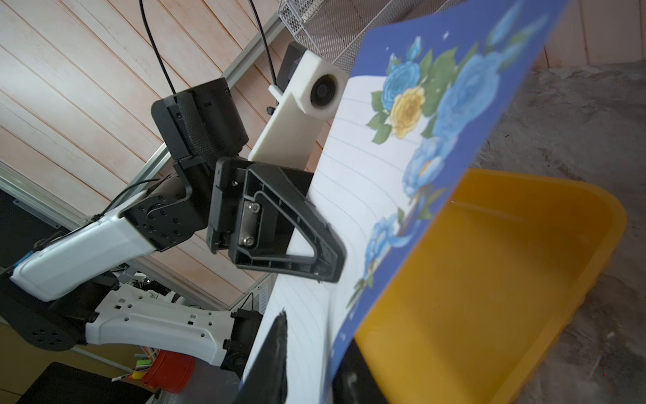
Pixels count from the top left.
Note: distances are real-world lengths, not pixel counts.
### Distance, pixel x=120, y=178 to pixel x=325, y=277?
67.6 centimetres

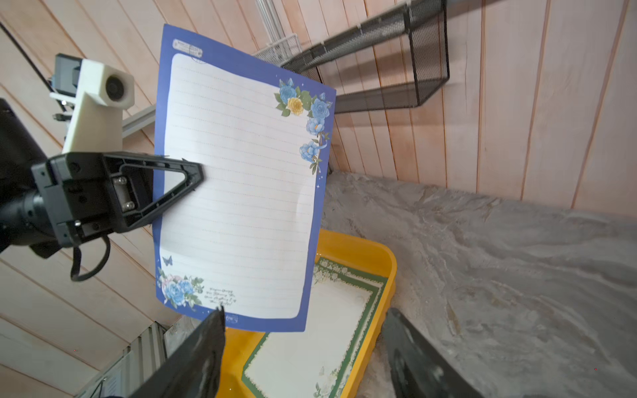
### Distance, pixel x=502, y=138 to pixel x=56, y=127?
89.8 centimetres

